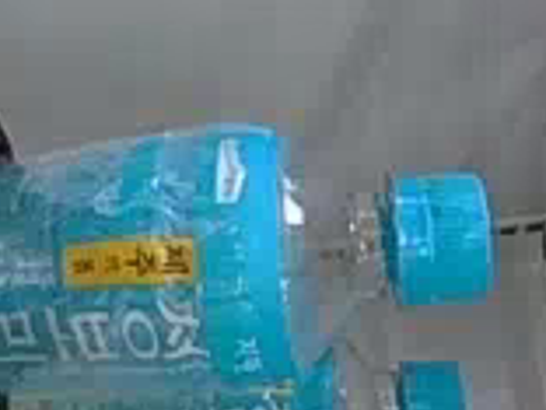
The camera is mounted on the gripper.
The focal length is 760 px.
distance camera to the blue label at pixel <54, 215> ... 165 mm
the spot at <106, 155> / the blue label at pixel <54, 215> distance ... 19 mm
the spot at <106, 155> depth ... 175 mm
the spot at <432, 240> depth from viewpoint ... 178 mm
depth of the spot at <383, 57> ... 325 mm
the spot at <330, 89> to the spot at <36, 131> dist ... 135 mm
